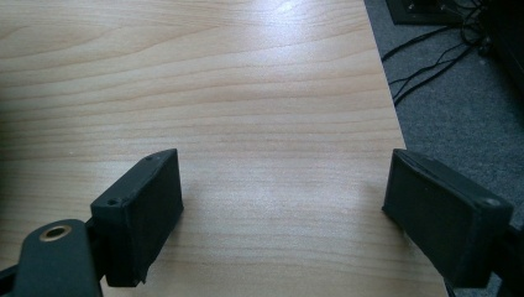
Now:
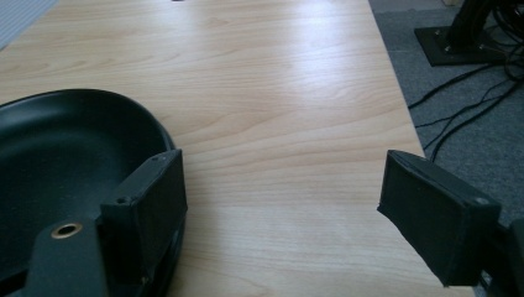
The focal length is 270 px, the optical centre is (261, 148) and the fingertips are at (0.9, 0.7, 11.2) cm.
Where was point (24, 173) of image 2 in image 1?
out of view
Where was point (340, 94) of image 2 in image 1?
[284, 8]
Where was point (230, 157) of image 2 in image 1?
[110, 89]
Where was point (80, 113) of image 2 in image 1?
out of view
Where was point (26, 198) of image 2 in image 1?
out of view
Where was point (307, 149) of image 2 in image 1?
[228, 78]
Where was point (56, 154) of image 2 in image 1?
out of view
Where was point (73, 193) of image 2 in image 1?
out of view
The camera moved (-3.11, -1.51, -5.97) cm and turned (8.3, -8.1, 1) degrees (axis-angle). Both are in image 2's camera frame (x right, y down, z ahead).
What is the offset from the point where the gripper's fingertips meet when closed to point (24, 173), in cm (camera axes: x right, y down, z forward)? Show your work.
Same point in image 1: out of view, so can't triangulate
Depth by eye ≈ 19.8 cm
Right of the camera ≈ -17.6 cm
Down from the camera ≈ 1.9 cm
From the fingertips = (right, down, depth) − fingertips = (-17.6, 1.9, 19.8) − (0.9, 0.7, 11.2) = (-18.5, 1.2, 8.6) cm
Between the fingers? no
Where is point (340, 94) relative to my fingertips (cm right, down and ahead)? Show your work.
Same point in image 1: (284, 8)
Lens distortion: small
Without the rotation = (284, 8) rotated by (-8.3, 8.1, -1) degrees = (319, 52)
Disparity in y = 52 − 94 = -42 px
Pixels from centre = 52 − 148 = -96 px
Depth = (focal length × move down − pixels from centre × move ahead) ÷ disparity = (270 × (-1.51) − (-96) × (-5.97)) ÷ (-42) = (-407.7 − 573.12) ÷ (-42) = -980.82 ÷ (-42) = 23.4 cm
Right of the camera = (x − centre x) × depth ÷ focal length = (340 − 261) × 23.4 ÷ 270 = 6.8 cm
Down from the camera = (y − centre y) × depth ÷ focal length = (94 − 148) × 23.4 ÷ 270 = -4.7 cm
From the fingertips = (right, down, depth) − fingertips = (6.8, -4.7, 23.4) − (0.9, 0.7, 11.2) = (5.9, -5.4, 12.2) cm
Between the fingers? no
